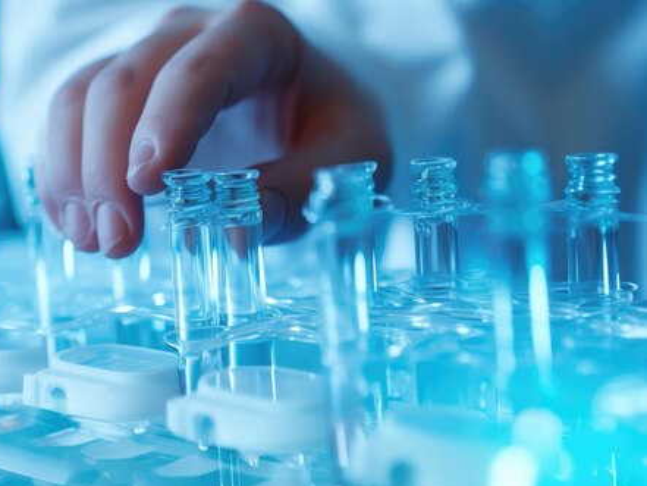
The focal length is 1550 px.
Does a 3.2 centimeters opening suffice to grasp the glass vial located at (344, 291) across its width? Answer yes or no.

yes

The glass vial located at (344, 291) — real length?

roughly 9 centimeters

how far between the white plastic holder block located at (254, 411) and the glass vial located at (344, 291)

roughly 5 centimeters

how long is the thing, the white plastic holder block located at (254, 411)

roughly 5 centimeters

